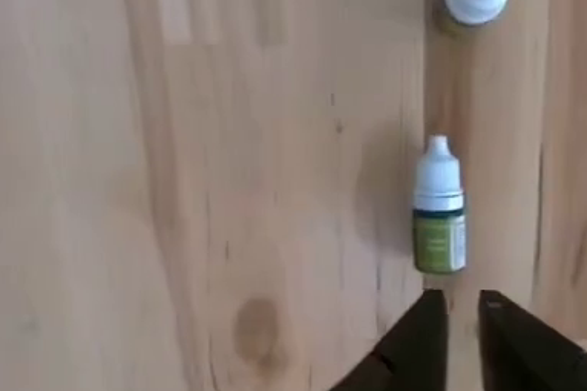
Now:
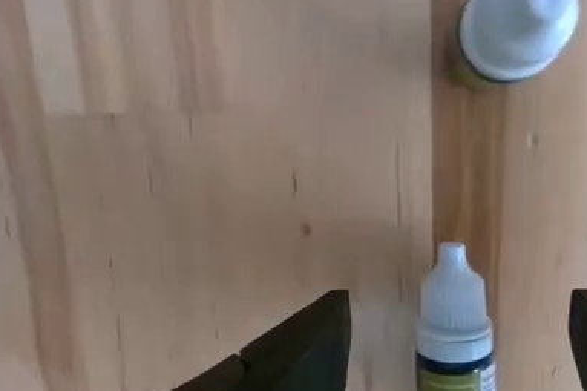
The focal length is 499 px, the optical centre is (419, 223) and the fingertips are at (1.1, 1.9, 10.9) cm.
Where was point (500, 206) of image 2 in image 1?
[469, 112]
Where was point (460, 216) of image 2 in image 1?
[443, 118]
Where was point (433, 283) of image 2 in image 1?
[424, 161]
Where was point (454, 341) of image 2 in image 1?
[437, 196]
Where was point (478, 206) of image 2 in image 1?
[455, 112]
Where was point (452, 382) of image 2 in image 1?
[436, 223]
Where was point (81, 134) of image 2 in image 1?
[188, 58]
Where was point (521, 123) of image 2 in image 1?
[483, 57]
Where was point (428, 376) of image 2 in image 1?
[419, 220]
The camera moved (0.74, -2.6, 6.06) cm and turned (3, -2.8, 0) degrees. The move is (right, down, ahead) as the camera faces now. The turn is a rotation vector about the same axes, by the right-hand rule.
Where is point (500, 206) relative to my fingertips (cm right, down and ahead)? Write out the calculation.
Same point in image 1: (469, 112)
Lens distortion: small
With the camera's turn undone = (469, 112) rotated by (-3, 2.8, 0) degrees = (493, 139)
Shift in y = 139 - 206 = -67 px
Pixels from centre = 139 - 223 = -84 px
Depth = (focal length * move down - pixels from centre * move ahead) / shift = (499 * (-2.6) - (-84) * 6.06) / (-67) = (-1297.4 - (-509.04)) / (-67) = -788.36 / (-67) = 11.8 cm
Right of the camera = (x - centre x) * depth / focal length = (500 - 419) * 11.8 / 499 = 1.9 cm
Down from the camera = (y - centre y) * depth / focal length = (206 - 223) * 11.8 / 499 = -0.4 cm
From the fingertips = (right, down, depth) - fingertips = (1.9, -0.4, 11.8) - (1.1, 1.9, 10.9) = (0.8, -2.3, 0.9) cm
Between the fingers? no
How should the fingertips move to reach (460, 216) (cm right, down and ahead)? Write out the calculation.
Same point in image 1: (443, 118)
Lens distortion: small
With the camera's turn undone = (443, 118) rotated by (-3, 2.8, 0) degrees = (467, 145)
Shift in y = 145 - 216 = -71 px
Pixels from centre = 145 - 223 = -78 px
Depth = (focal length * move down - pixels from centre * move ahead) / shift = (499 * (-2.6) - (-78) * 6.06) / (-71) = (-1297.4 - (-472.68)) / (-71) = -824.72 / (-71) = 11.6 cm
Right of the camera = (x - centre x) * depth / focal length = (460 - 419) * 11.6 / 499 = 1.0 cm
Down from the camera = (y - centre y) * depth / focal length = (216 - 223) * 11.6 / 499 = -0.2 cm
From the fingertips = (right, down, depth) - fingertips = (1.0, -0.2, 11.6) - (1.1, 1.9, 10.9) = (-0.1, -2.1, 0.7) cm
Between the fingers? maybe
